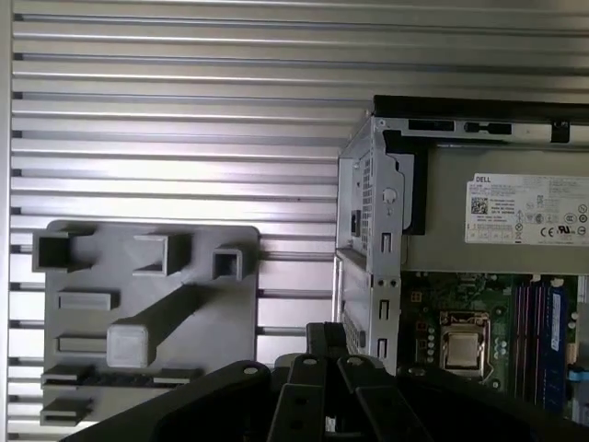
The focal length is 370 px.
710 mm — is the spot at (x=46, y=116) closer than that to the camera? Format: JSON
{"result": true}
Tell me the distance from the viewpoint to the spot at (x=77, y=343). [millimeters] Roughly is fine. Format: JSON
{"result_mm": 364}
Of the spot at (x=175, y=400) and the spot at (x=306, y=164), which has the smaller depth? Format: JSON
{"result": "spot at (x=175, y=400)"}
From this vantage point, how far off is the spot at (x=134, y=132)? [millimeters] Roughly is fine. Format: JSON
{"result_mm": 373}
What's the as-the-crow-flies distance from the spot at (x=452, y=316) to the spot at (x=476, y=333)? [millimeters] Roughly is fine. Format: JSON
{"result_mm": 29}
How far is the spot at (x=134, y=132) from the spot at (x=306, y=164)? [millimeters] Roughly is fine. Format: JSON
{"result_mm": 180}
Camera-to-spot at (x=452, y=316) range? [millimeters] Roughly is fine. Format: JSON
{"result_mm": 363}
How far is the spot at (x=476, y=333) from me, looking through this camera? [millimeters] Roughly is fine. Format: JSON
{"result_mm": 360}
